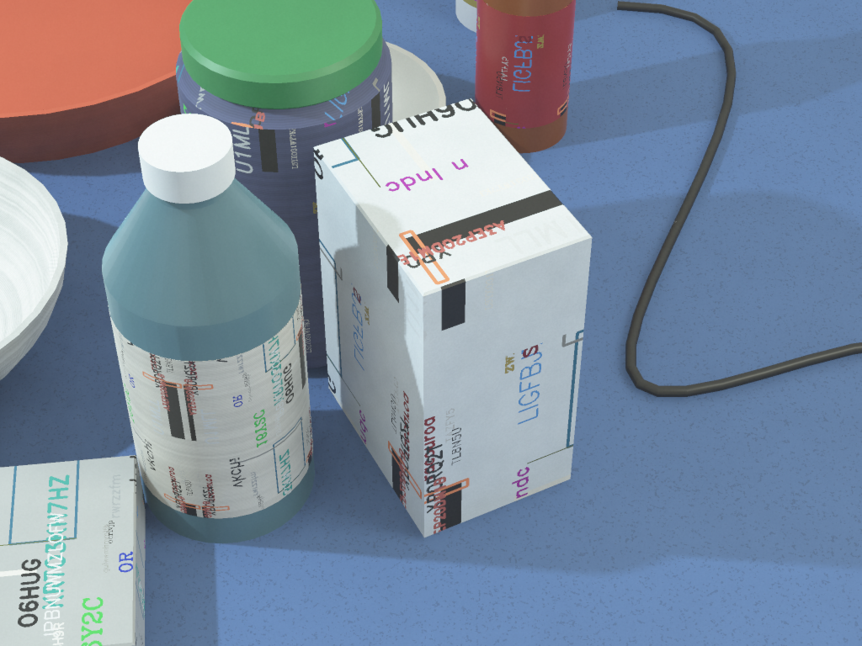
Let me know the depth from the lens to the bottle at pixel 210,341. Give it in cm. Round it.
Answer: approx. 55 cm
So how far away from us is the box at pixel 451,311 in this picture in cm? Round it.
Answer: approx. 55 cm
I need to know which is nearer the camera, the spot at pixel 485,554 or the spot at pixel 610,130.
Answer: the spot at pixel 485,554
